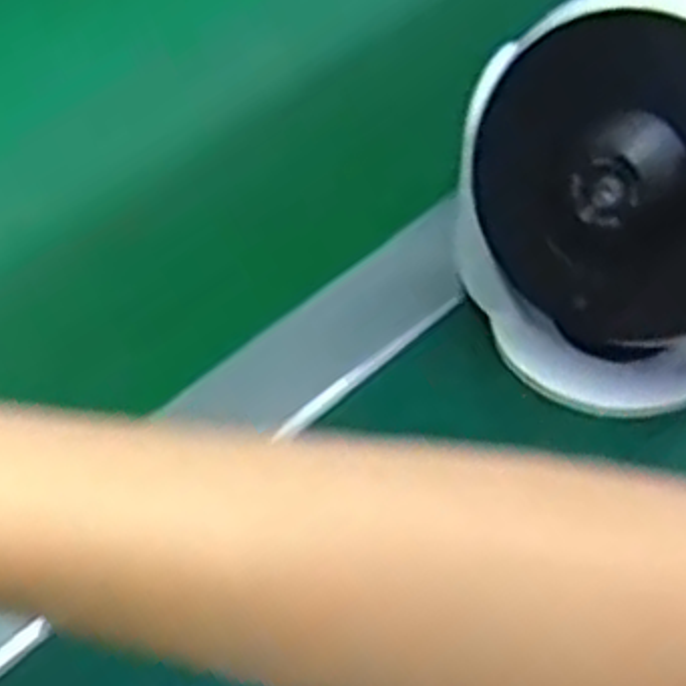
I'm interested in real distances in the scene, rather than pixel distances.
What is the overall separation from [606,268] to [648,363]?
0.048 metres

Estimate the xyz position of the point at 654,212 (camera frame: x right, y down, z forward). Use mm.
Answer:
(89, -37, 365)

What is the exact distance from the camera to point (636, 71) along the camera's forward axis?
0.367 m

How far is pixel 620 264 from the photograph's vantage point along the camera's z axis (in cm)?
37.9

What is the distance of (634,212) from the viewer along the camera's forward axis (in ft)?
1.200

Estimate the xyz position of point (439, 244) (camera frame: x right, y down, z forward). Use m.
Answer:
(0.034, -0.034, 0.451)

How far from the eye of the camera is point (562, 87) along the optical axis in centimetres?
38.1

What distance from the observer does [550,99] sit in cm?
38.3

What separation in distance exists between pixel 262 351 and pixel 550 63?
17.3 cm

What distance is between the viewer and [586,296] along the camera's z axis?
39.7cm

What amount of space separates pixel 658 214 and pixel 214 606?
19.1 centimetres

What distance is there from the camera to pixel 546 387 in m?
0.425

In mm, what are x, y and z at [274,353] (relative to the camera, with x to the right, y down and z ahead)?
(-26, 4, 498)

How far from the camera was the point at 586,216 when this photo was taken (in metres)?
0.375

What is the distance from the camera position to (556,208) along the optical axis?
0.385 m
